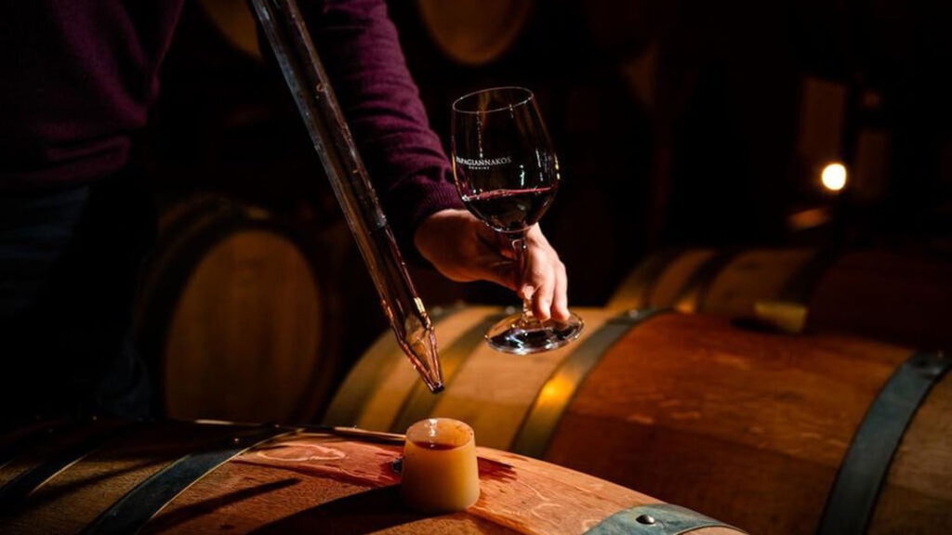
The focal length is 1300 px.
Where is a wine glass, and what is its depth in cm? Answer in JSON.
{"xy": [509, 195], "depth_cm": 97.8}
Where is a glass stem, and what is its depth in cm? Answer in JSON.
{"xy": [522, 271], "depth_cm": 102.0}
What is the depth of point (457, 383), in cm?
137.3
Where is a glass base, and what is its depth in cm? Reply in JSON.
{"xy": [532, 334], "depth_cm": 108.4}
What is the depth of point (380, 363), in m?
1.43
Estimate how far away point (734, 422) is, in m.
1.23
